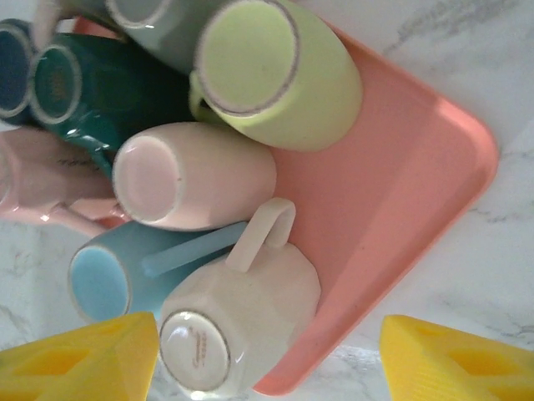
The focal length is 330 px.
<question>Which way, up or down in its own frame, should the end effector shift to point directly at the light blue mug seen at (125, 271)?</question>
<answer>down</answer>
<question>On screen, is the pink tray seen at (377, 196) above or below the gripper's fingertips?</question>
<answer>Above</answer>
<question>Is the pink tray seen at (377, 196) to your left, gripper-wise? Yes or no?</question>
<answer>No</answer>
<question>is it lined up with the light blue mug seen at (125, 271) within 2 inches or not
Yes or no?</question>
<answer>No</answer>
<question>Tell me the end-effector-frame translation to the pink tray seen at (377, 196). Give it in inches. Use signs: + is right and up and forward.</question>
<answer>(3.1, -0.9, 5.8)</answer>
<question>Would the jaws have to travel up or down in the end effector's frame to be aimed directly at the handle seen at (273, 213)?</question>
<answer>down</answer>
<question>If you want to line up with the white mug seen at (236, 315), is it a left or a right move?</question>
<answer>left</answer>
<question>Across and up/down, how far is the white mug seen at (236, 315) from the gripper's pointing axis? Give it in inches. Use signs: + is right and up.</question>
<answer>(-0.7, -2.1)</answer>
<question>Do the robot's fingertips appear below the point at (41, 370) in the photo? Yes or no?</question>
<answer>No</answer>
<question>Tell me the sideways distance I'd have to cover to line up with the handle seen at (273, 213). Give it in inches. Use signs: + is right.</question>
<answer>0.1</answer>
